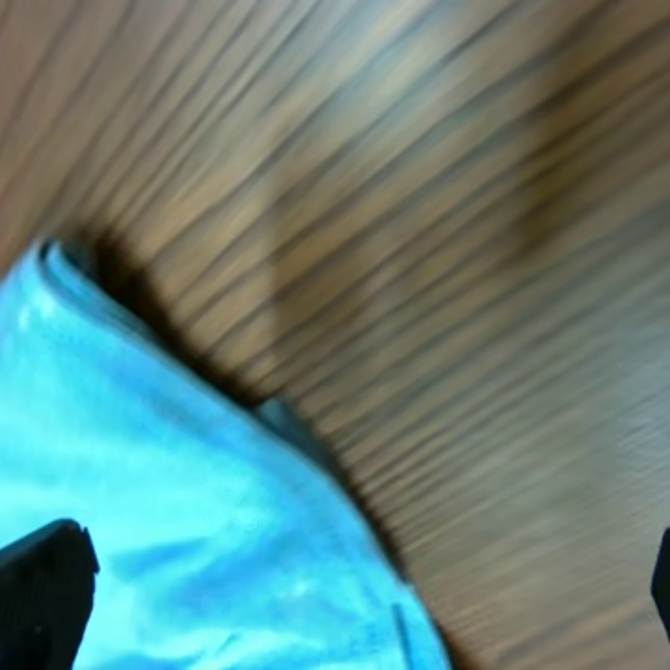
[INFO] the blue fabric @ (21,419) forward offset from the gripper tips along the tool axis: 3 inches
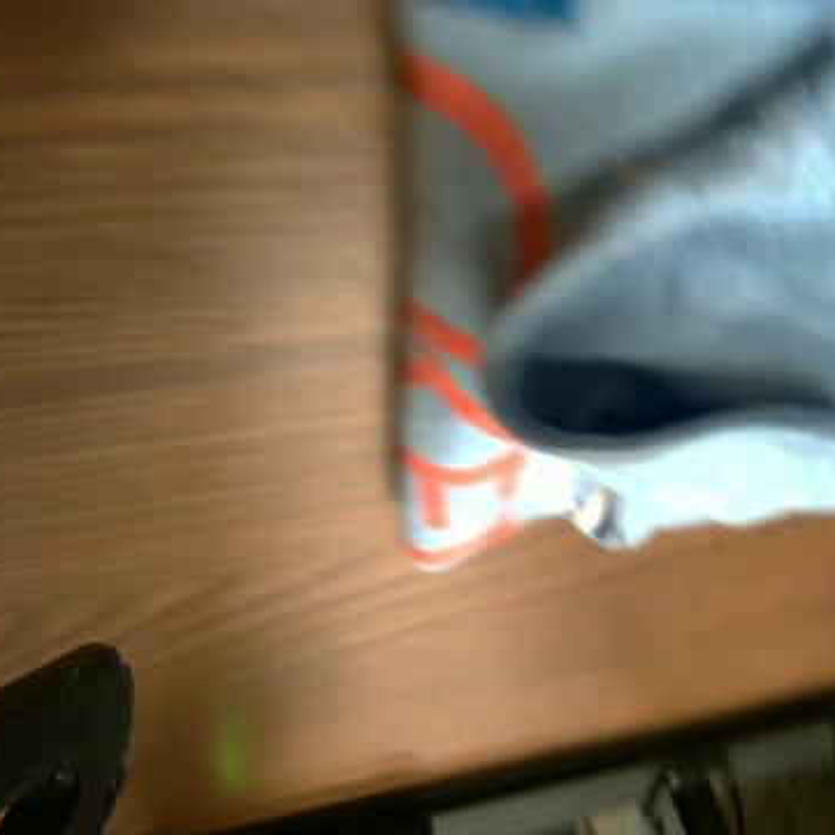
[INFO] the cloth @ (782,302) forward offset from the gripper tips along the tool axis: 3 inches
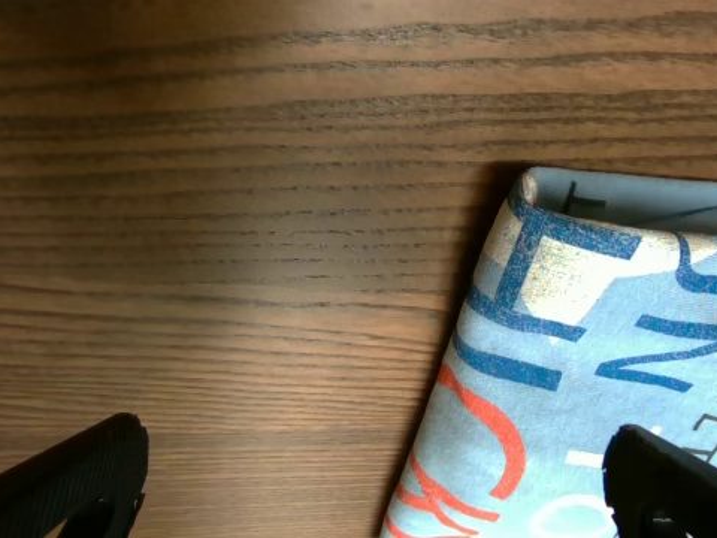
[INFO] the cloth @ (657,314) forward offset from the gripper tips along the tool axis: 2 inches
